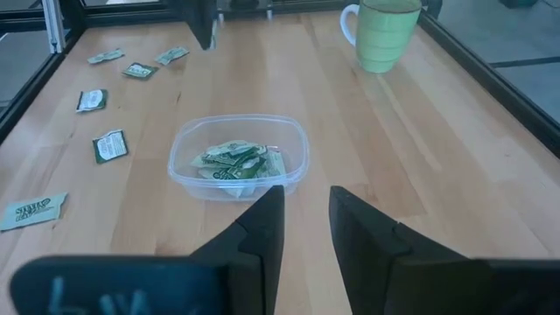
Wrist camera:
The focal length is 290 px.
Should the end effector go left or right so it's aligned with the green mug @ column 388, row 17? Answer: right
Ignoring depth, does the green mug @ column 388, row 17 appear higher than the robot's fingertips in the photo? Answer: yes
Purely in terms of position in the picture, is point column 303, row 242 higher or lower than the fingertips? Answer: lower
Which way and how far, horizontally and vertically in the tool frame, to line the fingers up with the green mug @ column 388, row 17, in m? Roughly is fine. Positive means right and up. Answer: (0.14, 0.10)
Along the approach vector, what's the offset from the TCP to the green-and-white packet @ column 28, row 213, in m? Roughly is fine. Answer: 0.17
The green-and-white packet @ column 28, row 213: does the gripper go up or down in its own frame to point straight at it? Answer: down
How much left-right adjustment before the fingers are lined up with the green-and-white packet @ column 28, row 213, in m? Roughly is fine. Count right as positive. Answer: -0.28
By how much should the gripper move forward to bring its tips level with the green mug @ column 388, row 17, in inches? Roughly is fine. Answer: 14
